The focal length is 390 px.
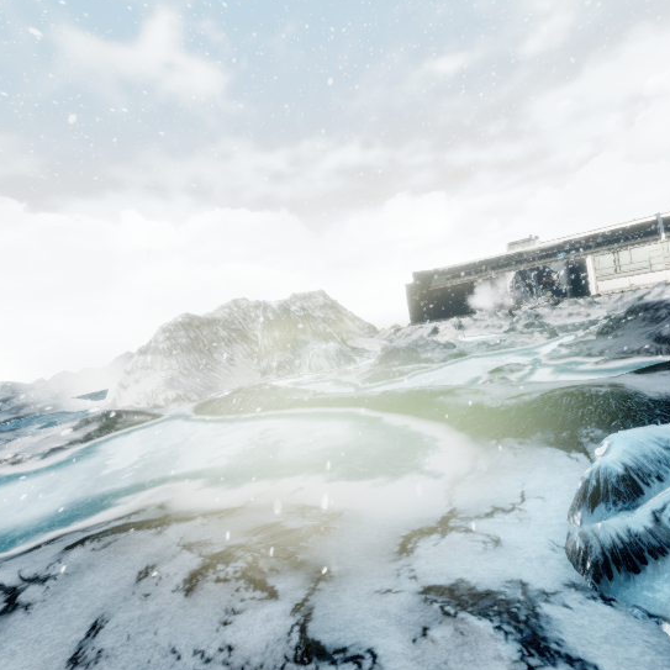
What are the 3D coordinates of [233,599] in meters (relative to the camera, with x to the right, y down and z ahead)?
(-1.02, 2.67, 3.86)

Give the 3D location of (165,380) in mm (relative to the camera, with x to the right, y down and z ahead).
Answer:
(-9482, 2620, 21848)

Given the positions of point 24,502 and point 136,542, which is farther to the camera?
point 24,502

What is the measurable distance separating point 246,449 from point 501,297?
26181mm

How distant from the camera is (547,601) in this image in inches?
130

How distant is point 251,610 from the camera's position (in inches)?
144

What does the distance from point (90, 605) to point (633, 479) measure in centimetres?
639

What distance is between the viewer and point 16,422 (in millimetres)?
27627

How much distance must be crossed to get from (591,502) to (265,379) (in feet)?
67.8

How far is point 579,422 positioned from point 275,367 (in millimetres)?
19631

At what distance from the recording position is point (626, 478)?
4.43m

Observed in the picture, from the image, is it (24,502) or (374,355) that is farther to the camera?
(374,355)

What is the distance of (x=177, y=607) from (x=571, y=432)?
6431 millimetres

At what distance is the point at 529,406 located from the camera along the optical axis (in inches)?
319

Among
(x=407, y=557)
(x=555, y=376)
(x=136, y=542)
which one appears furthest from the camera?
(x=555, y=376)

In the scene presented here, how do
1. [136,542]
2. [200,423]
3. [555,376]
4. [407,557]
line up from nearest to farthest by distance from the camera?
1. [407,557]
2. [136,542]
3. [555,376]
4. [200,423]

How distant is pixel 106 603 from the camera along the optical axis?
14.4 feet

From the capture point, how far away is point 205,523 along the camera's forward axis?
19.7 ft

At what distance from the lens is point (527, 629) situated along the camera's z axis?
298 centimetres

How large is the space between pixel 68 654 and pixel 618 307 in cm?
2839

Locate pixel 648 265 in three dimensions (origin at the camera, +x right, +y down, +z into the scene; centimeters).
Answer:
(2015, -436, 2594)

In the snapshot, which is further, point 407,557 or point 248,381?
point 248,381

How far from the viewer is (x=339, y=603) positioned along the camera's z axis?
362cm
